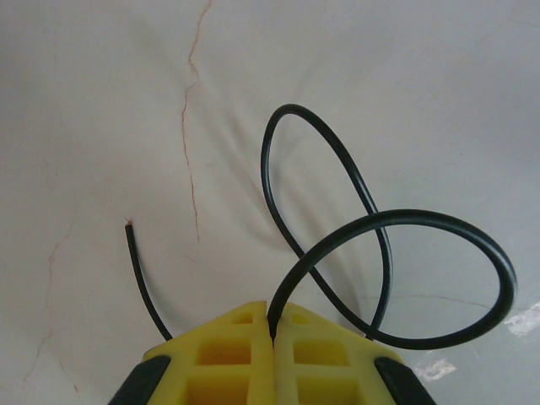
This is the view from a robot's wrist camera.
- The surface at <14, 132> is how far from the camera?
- ~7.9in
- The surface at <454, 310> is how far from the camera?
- ~4.7in
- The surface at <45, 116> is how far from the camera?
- ~7.6in
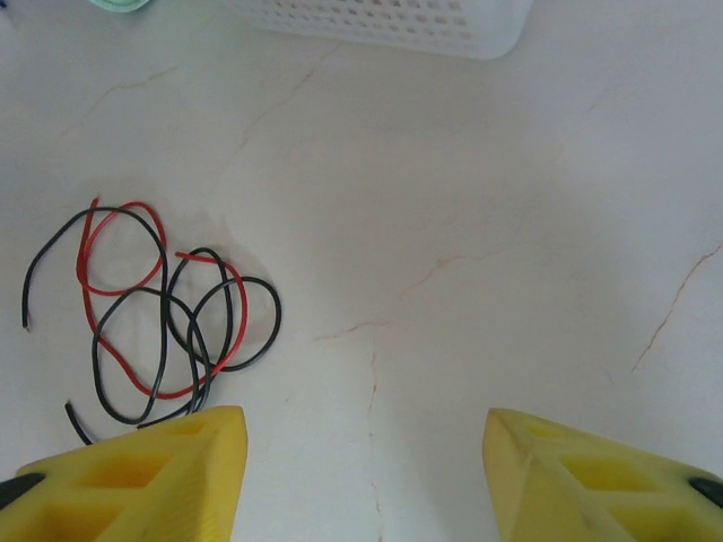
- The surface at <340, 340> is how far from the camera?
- ~9.7in
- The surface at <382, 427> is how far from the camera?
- ~9.0in
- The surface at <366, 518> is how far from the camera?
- ~8.6in
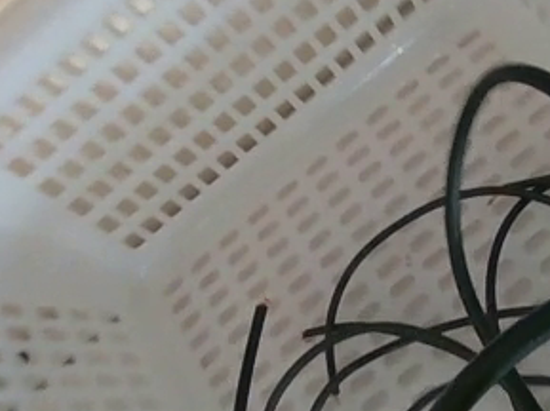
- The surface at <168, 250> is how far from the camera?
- ~12.7in
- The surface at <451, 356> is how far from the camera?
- ~9.8in
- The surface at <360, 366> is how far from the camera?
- ~10.4in
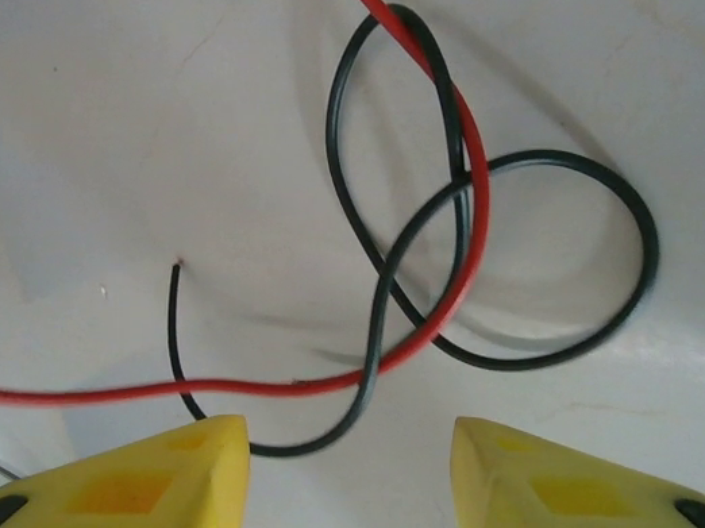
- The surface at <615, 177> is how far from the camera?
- ~4.3in
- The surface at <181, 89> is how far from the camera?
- ~6.8in
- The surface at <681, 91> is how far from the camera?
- ~3.9in
